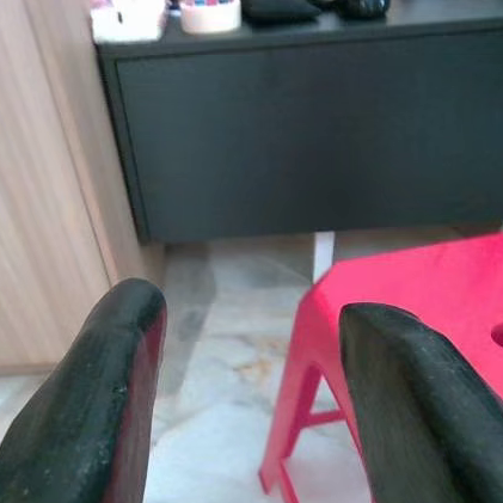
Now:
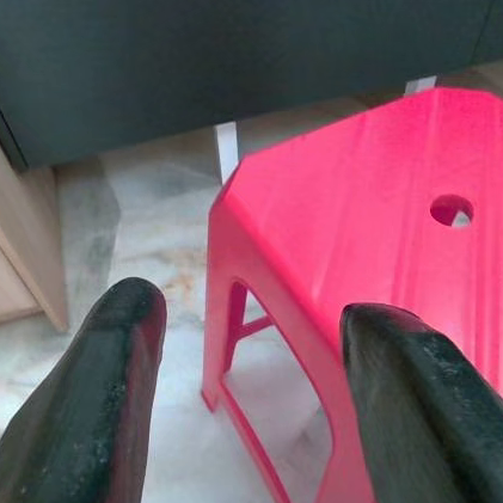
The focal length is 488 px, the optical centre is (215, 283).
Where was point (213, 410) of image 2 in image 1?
[267, 491]
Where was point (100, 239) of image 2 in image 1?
[194, 313]
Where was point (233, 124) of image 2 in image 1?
[332, 234]
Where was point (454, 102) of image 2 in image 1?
out of view
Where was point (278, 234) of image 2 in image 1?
hidden
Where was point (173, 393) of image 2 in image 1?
[233, 467]
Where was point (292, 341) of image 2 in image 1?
[351, 420]
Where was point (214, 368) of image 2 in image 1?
[276, 451]
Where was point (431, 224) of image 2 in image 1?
[490, 344]
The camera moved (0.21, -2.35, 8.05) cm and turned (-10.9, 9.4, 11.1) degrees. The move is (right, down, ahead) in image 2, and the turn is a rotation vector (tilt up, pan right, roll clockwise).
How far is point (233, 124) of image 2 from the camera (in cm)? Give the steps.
Same point in image 1: (332, 234)
Lens distortion: small
With the camera's turn undone = (332, 234) rotated by (10.9, -9.4, -11.1) degrees = (232, 125)
Parallax in x = 232 - 233 = -1 px, too small to triangulate
Depth ≈ 91.5 cm
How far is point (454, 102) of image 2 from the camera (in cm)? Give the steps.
Same point in image 1: out of view, so can't triangulate
Depth ≈ 42.2 cm
